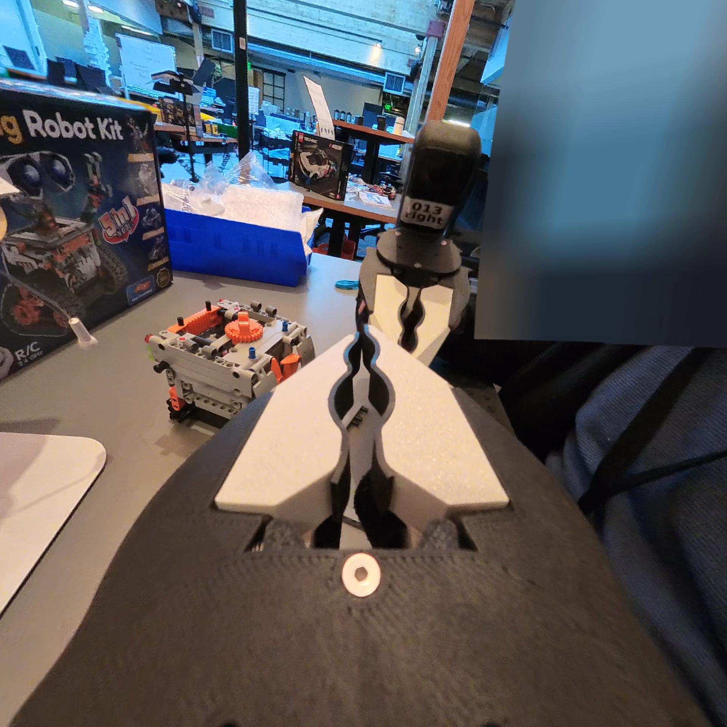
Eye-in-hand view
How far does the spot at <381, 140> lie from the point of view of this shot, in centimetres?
It's about 247 cm away.

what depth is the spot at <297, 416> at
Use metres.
It's 0.09 m away.

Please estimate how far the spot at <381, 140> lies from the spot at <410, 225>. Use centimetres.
Approximately 277 cm.

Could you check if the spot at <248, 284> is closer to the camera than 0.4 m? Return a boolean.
false

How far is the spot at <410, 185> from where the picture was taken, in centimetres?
It's about 23 cm away.

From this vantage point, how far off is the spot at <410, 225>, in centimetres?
The camera is 27 cm from the spot at <410, 225>.

